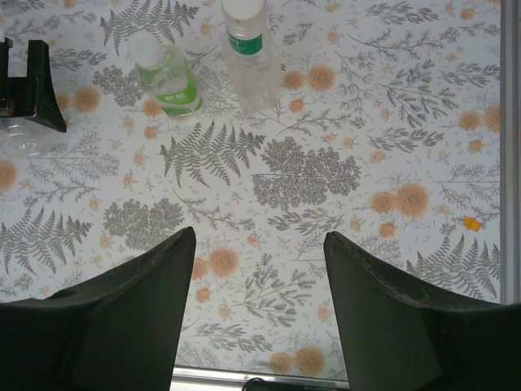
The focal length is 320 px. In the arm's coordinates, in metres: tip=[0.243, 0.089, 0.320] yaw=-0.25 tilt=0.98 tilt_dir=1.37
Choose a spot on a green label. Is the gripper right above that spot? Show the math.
Green label: at (246, 45)
Going straight down, the gripper lands at: (275, 232)
Gap right in the image ≈ -0.025 m
Gap up in the image ≈ 0.182 m
Image right, in the arm's axes = (cos(yaw), sin(yaw)) = (cos(-0.25), sin(-0.25)) = (0.969, -0.247)
Image up, in the arm's axes = (-sin(yaw), cos(yaw)) = (0.247, 0.969)
Move = gap right * image right + gap up * image up = -0.025 * (0.969, -0.247) + 0.182 * (0.247, 0.969) = (0.021, 0.183) m
New position = tip + move = (0.243, 0.089) + (0.021, 0.183) = (0.264, 0.272) m
Length of the move = sqrt(0.021^2 + 0.183^2) = 0.184 m
Lined up (within 0.02 m)? 0.184 >= 0.02, so no
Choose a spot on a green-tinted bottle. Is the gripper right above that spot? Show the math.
Green-tinted bottle: at (167, 77)
Going straight down, the gripper lands at: (275, 232)
Gap right in the image ≈ -0.119 m
Gap up in the image ≈ 0.173 m
Image right, in the arm's axes = (cos(yaw), sin(yaw)) = (cos(-0.25), sin(-0.25)) = (0.969, -0.247)
Image up, in the arm's axes = (-sin(yaw), cos(yaw)) = (0.247, 0.969)
Move = gap right * image right + gap up * image up = -0.119 * (0.969, -0.247) + 0.173 * (0.247, 0.969) = (-0.073, 0.197) m
New position = tip + move = (0.243, 0.089) + (-0.073, 0.197) = (0.170, 0.286) m
Length of the move = sqrt((-0.073)^2 + 0.197^2) = 0.210 m
Lined up (within 0.02 m)? 0.210 >= 0.02, so no
